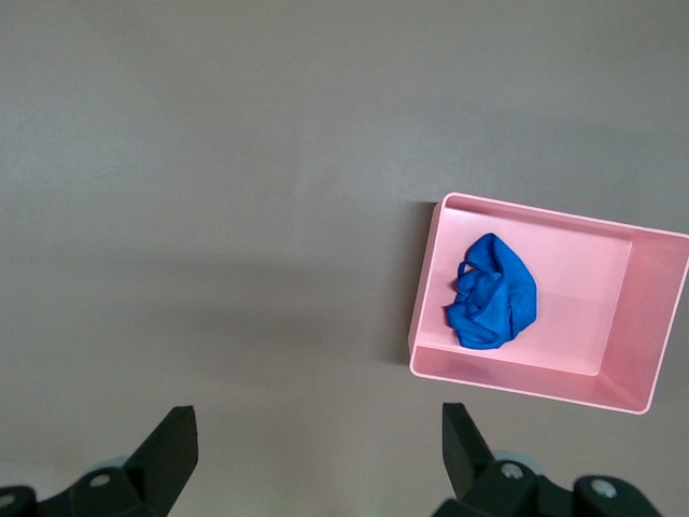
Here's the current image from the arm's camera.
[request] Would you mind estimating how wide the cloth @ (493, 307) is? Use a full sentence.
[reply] The breadth of the cloth @ (493, 307) is about 13.8 centimetres.
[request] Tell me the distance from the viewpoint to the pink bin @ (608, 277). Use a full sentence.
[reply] From the viewpoint of this photo, the pink bin @ (608, 277) is 62.6 centimetres away.
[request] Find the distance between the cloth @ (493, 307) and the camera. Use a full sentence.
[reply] From the viewpoint of this photo, the cloth @ (493, 307) is 58.5 centimetres away.
